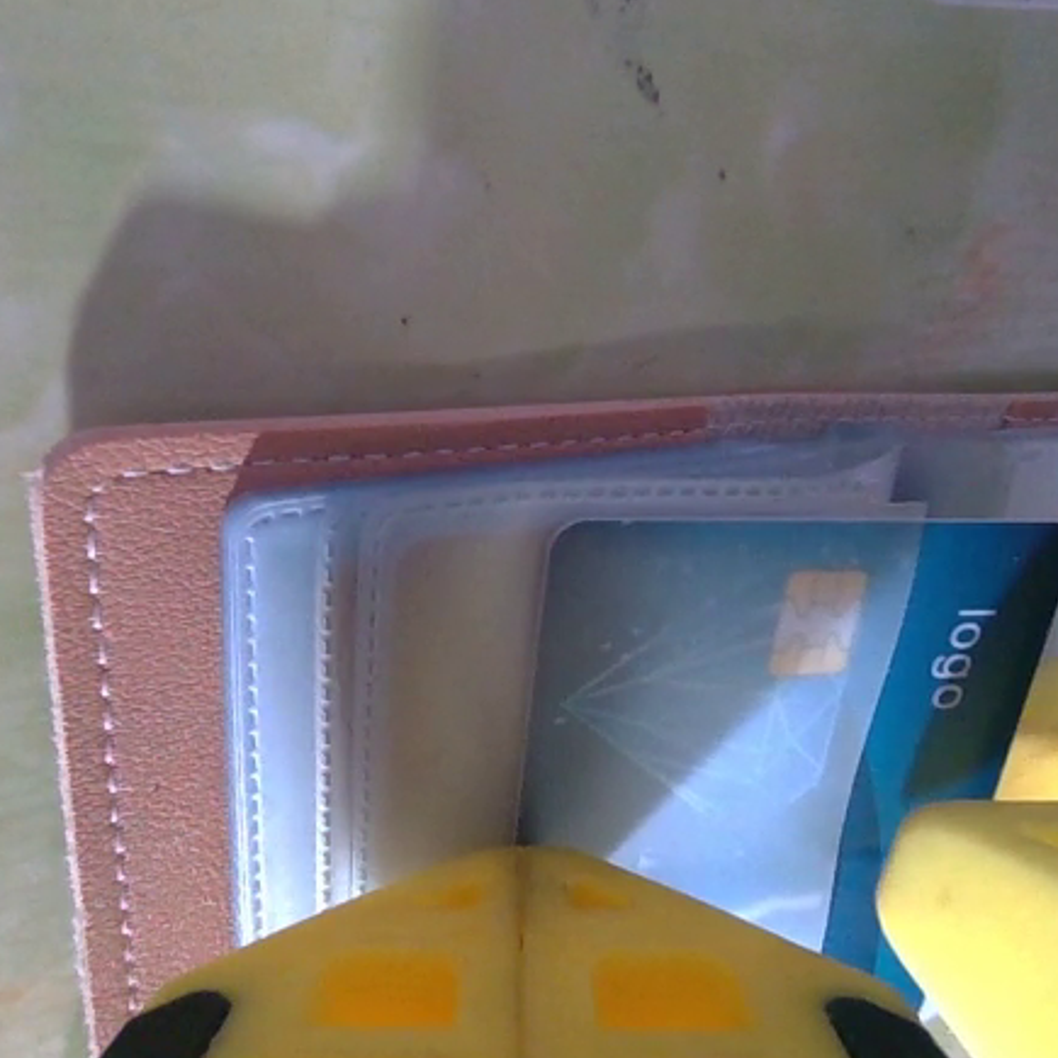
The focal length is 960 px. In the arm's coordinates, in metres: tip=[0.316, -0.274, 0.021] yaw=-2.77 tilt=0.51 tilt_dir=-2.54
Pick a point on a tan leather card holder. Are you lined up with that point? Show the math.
Tan leather card holder: pixel (134, 687)
Where the gripper would land: (521, 837)
Error right in the picture ≈ -0.032 m
Error up in the picture ≈ 0.024 m
Picture right, in the arm's axes = (cos(yaw), sin(yaw)) = (cos(-2.77), sin(-2.77)) = (-0.932, -0.363)
Picture up, in the arm's axes = (-sin(yaw), cos(yaw)) = (0.363, -0.932)
Move = error right * picture right + error up * picture up = -0.032 * (-0.932, -0.363) + 0.024 * (0.363, -0.932) = (0.039, -0.011) m
Goal = tip + move = (0.316, -0.274) + (0.039, -0.011) = (0.355, -0.285) m
Distance to move = sqrt(0.039^2 + (-0.011)^2) = 0.041 m
Lined up (within 0.02 m)? 0.041 >= 0.02, so no
